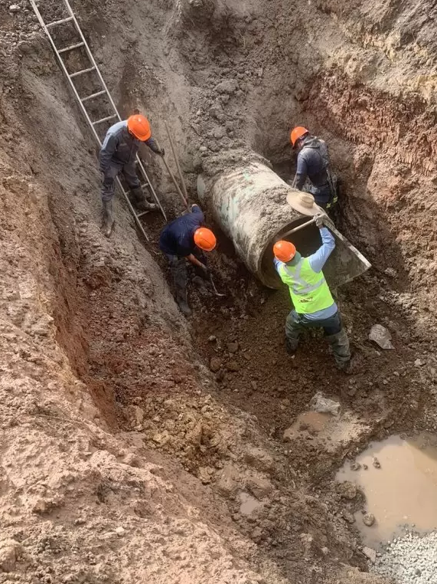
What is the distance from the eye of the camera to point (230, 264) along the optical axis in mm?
7039

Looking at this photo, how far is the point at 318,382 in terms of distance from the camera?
6.04 metres

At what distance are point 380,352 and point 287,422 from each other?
142 centimetres

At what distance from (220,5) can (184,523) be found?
6818mm

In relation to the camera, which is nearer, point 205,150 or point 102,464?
point 102,464

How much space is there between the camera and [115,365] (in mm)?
4998

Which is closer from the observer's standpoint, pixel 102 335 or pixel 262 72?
pixel 102 335

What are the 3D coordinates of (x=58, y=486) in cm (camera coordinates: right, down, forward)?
(-93, 113, 309)

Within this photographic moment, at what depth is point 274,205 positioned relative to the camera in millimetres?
5987

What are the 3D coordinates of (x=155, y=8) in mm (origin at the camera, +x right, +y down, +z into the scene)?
(-892, -4040, 7287)

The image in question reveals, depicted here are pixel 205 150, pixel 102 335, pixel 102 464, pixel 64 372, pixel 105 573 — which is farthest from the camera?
pixel 205 150

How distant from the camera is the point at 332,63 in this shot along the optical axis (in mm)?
6693

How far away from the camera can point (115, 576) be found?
2.87 meters

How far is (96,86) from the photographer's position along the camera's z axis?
6.99 meters

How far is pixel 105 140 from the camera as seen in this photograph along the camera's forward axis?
608cm

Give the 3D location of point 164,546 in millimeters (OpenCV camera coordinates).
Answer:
(-314, 1507, 3117)

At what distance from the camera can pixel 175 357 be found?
5.36 m

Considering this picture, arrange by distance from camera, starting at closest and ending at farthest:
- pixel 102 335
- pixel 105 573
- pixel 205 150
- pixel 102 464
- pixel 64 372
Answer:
pixel 105 573 < pixel 102 464 < pixel 64 372 < pixel 102 335 < pixel 205 150

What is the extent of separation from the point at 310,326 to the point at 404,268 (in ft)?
4.70

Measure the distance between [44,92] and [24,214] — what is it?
2.29 meters

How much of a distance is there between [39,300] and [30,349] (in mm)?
558

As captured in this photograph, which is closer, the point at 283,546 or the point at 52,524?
the point at 52,524

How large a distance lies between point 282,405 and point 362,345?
1.23m
